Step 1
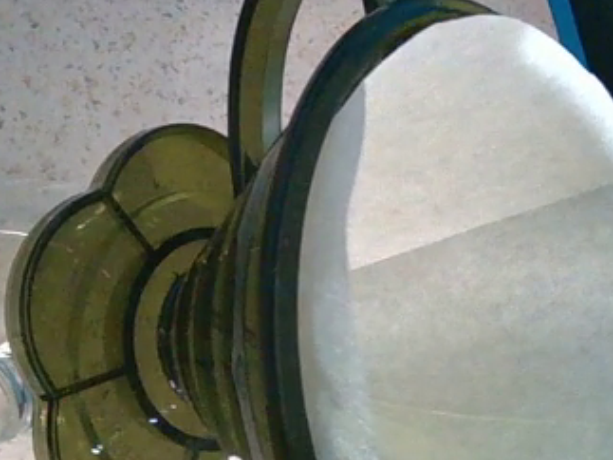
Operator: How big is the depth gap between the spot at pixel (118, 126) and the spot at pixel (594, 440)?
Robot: 15.3 centimeters.
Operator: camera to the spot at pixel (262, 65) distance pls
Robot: 13.9 centimeters.
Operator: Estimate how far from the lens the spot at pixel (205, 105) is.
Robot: 32.8 centimeters.
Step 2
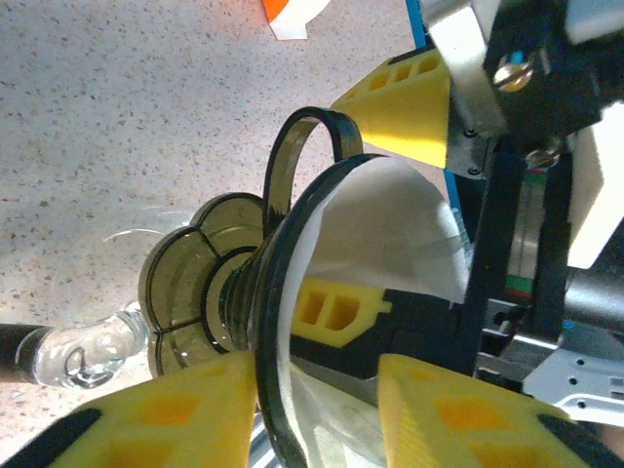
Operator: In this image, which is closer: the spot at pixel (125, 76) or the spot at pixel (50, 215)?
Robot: The spot at pixel (50, 215).
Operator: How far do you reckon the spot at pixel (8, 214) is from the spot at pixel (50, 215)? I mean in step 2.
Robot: 1.9 centimeters.
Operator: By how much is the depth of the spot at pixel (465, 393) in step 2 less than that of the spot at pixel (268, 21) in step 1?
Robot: 6.7 centimeters.
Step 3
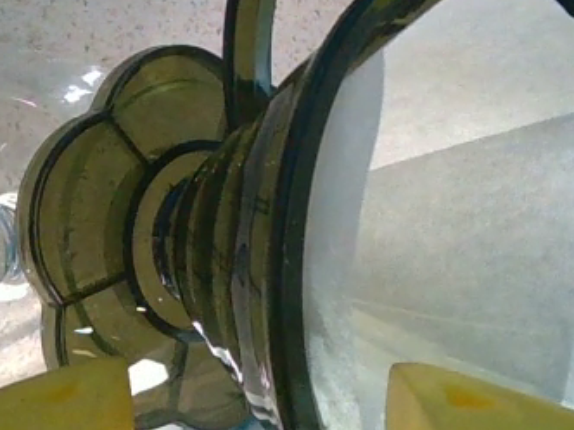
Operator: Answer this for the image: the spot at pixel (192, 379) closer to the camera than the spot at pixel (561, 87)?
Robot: No.
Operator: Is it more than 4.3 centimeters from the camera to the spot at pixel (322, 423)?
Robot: Yes.
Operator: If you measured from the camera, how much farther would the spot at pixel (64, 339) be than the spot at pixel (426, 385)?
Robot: 5.9 centimeters.
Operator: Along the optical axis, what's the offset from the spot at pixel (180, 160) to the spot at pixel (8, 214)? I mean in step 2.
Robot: -7.7 centimeters.
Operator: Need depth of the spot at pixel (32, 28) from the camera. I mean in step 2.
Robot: 21.5 centimeters.
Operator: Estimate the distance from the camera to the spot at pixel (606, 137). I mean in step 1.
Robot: 14.1 centimeters.
